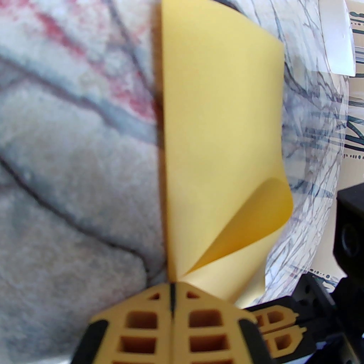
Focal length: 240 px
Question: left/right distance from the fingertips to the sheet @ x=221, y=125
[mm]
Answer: Right by 25 millimeters

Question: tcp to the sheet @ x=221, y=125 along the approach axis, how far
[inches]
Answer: 0.9 inches

